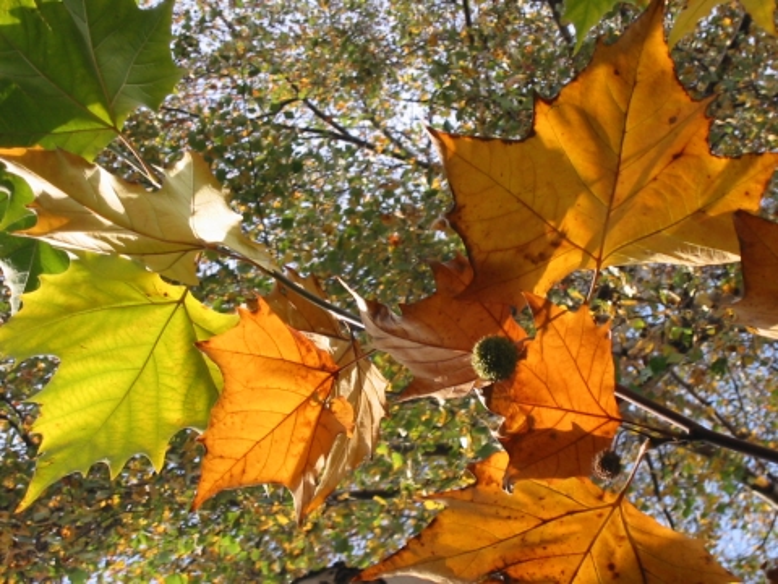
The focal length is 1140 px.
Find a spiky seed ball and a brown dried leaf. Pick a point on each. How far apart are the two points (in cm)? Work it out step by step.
Spiky seed ball: at (495, 357), depth ≈ 63.3 cm
Brown dried leaf: at (440, 333), depth ≈ 65.8 cm
Difference in the image plane ≈ 3.2 cm
Depth difference = 65.8 - 63.3 = 2.5 cm
Straight-line distance = √(difference in the image plane² + depth difference²) = √(3.2² + 2.5²) = 4.1 cm
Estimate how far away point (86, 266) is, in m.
0.793
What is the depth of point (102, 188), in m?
0.692
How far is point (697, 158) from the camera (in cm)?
61.9
